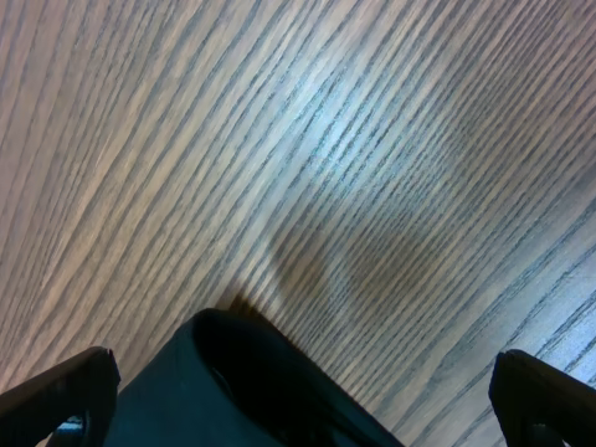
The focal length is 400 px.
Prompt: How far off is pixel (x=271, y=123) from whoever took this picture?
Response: roughly 0.158 meters

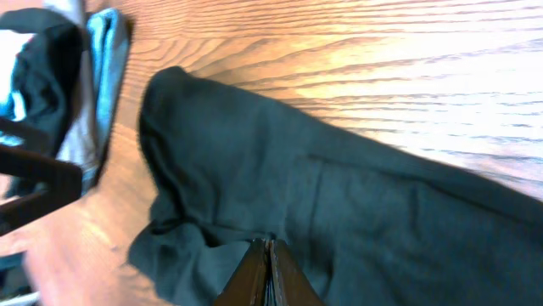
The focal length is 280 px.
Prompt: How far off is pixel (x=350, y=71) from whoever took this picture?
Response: roughly 0.184 meters

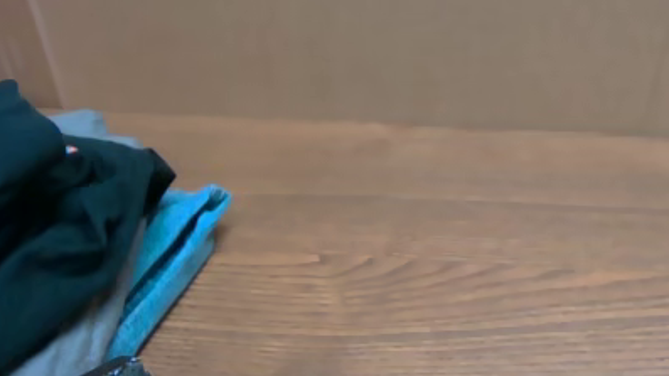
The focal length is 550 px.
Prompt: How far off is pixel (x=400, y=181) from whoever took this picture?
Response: roughly 0.505 meters

